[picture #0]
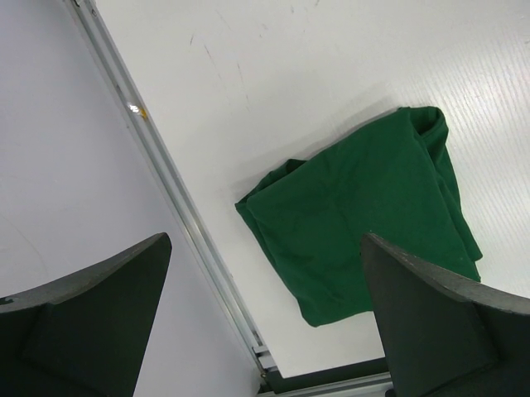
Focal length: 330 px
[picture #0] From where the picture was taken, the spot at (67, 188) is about 15 in away.
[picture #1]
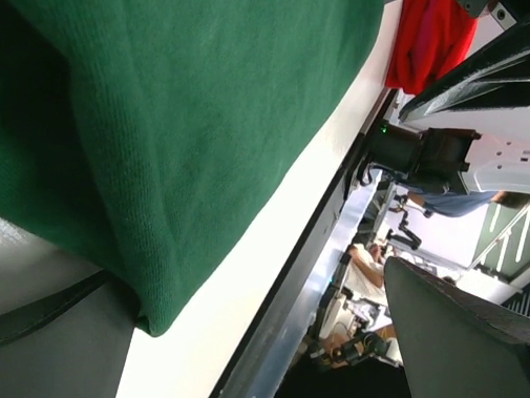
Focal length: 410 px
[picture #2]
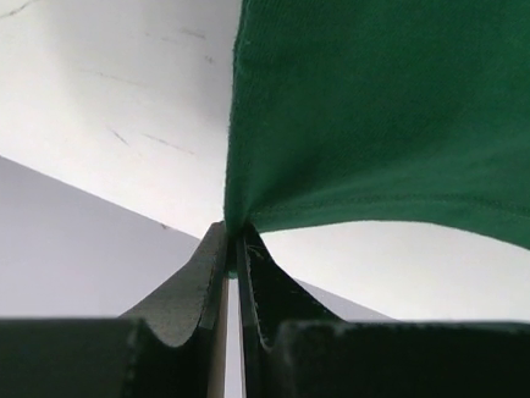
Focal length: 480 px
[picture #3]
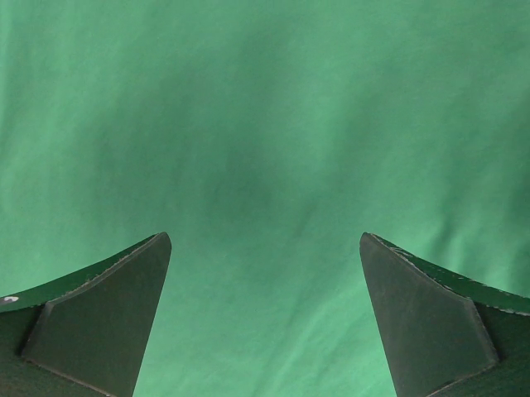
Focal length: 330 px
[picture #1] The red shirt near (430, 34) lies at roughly 18 in from the camera.
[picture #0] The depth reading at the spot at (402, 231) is 14 in.
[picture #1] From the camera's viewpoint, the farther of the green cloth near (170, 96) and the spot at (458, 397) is the green cloth near (170, 96).
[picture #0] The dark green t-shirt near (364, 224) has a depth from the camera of 15 in.
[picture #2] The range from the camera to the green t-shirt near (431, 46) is 4 in.
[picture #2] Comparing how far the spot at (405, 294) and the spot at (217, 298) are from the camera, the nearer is the spot at (217, 298).
